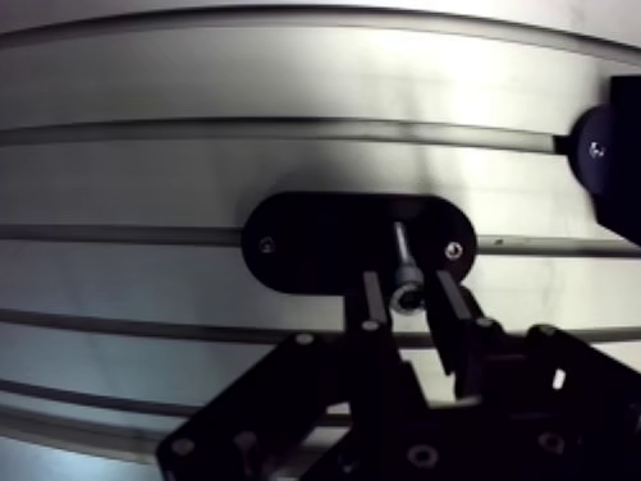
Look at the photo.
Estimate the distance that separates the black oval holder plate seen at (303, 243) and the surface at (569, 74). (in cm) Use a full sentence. The black oval holder plate seen at (303, 243) and the surface at (569, 74) are 14.6cm apart.
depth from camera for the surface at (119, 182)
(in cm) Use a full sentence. Along the camera's viewing axis, the surface at (119, 182) is 21.5cm out.
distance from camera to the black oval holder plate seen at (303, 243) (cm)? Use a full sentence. The camera depth at the black oval holder plate seen at (303, 243) is 20.8cm.
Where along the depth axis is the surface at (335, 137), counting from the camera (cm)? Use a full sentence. The estimated depth of the surface at (335, 137) from the camera is 21.3cm.
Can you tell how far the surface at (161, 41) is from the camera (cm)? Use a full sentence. The estimated depth of the surface at (161, 41) from the camera is 19.6cm.
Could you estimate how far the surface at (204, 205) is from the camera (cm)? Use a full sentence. Looking through the camera, the surface at (204, 205) is about 21.8cm away.
